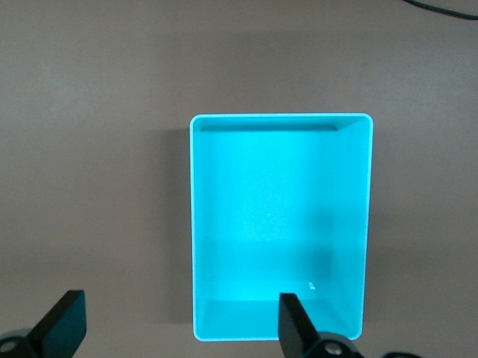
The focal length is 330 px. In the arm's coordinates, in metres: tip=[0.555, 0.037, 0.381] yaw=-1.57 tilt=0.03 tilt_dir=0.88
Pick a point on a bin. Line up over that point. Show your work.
Bin: pixel (282, 135)
Going straight down, the gripper lands at: (203, 193)
Offset right in the image ≈ 0.128 m
Offset up in the image ≈ 0.094 m
Image right, in the arm's axes = (cos(yaw), sin(yaw)) = (cos(-1.57), sin(-1.57)) = (0.001, -1.000)
Image up, in the arm's axes = (-sin(yaw), cos(yaw)) = (1.000, 0.001)
Move = offset right × image right + offset up × image up = 0.128 × (0.001, -1.000) + 0.094 × (1.000, 0.001) = (0.094, -0.128) m
New position = tip + move = (0.555, 0.037) + (0.094, -0.128) = (0.649, -0.091) m
Length of the move = √(0.094² + (-0.128)²) = 0.159 m
Lined up already (within 0.02 m)? 0.159 ≥ 0.02, so no
